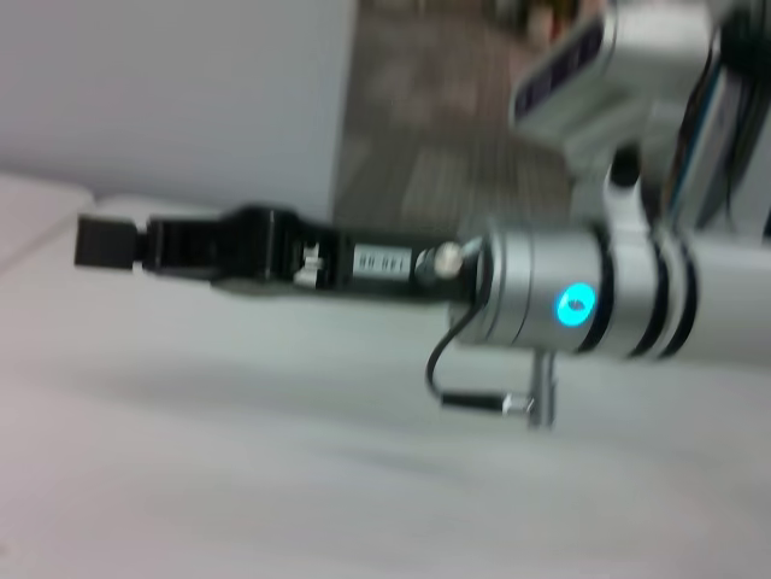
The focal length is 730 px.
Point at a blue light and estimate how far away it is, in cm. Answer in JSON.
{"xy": [576, 302], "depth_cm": 28.0}
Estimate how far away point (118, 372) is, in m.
0.446
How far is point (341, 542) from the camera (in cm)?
34.8
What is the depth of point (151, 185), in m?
0.698
